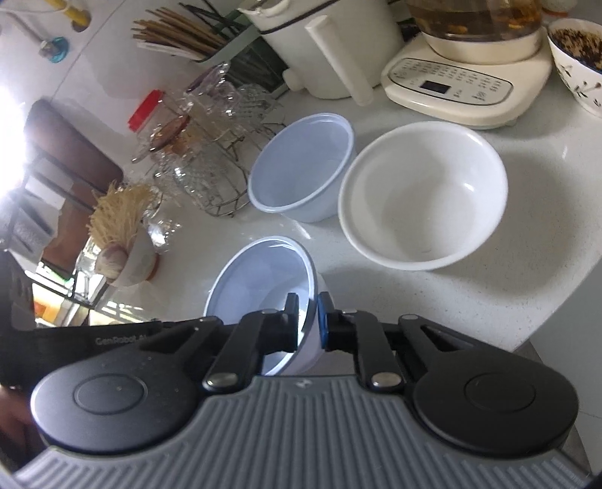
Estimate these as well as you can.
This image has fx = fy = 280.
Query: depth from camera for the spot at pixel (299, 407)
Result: 4.8 centimeters.
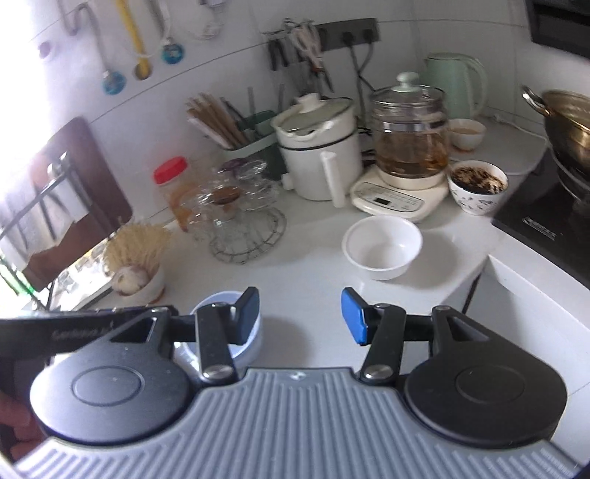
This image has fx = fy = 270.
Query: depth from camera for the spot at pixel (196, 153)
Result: 64.6 centimeters.
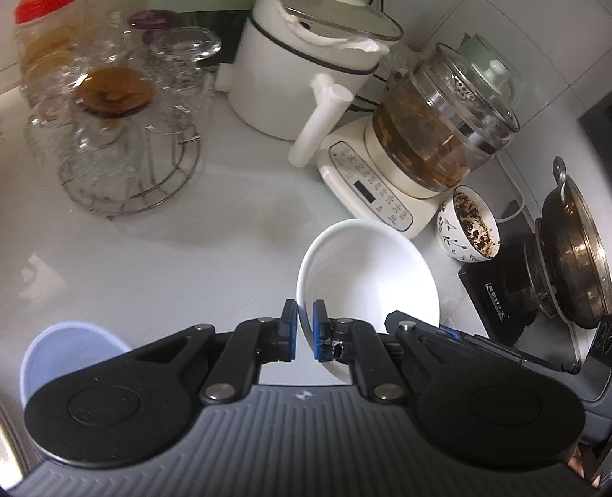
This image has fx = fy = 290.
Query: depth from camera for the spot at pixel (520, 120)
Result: 59.8 centimeters.
